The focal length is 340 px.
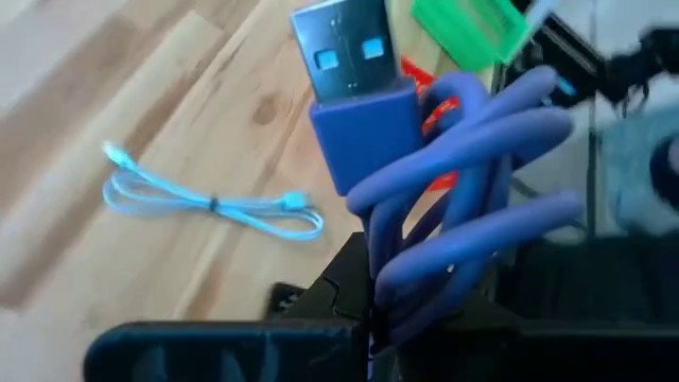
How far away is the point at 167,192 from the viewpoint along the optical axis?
27.2 cm

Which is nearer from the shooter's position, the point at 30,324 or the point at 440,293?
the point at 440,293

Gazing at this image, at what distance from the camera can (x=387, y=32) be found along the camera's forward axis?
7.0cm

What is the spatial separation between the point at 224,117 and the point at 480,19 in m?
0.429

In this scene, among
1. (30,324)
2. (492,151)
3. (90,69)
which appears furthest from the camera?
(90,69)

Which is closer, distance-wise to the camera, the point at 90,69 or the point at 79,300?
the point at 79,300

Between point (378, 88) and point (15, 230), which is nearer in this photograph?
point (378, 88)

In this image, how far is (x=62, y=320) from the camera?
22.4 centimetres

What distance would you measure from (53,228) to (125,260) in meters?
0.050

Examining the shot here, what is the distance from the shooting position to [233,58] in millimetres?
337

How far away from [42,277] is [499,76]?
59.1 centimetres

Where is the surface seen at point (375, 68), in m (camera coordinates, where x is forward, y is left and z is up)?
(0.072, -0.007, 0.027)

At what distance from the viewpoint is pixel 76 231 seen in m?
0.241

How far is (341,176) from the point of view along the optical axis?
0.081 meters

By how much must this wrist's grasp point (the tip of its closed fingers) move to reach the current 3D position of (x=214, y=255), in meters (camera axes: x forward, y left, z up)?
(0.168, 0.113, -0.030)

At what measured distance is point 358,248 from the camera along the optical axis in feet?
0.299

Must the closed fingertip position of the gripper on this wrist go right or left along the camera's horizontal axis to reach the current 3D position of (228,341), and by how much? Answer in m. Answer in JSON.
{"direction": "left", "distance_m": 0.021}

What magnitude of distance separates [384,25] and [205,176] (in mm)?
256

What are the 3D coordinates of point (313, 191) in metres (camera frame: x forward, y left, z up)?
(0.335, 0.027, 0.003)

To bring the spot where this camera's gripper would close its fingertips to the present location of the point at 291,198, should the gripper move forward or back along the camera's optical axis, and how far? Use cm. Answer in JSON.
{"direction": "forward", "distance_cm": 20.2}

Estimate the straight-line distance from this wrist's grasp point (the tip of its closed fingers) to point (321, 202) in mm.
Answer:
228

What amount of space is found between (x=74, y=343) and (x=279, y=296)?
135 millimetres

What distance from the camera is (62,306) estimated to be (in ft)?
0.741

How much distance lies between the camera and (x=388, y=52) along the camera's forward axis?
7.1 centimetres

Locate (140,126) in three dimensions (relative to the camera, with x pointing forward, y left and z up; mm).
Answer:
(280, 165, 55)

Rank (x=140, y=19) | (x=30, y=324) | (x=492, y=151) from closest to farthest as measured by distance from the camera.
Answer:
(x=492, y=151) < (x=30, y=324) < (x=140, y=19)

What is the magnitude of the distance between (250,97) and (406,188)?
298mm
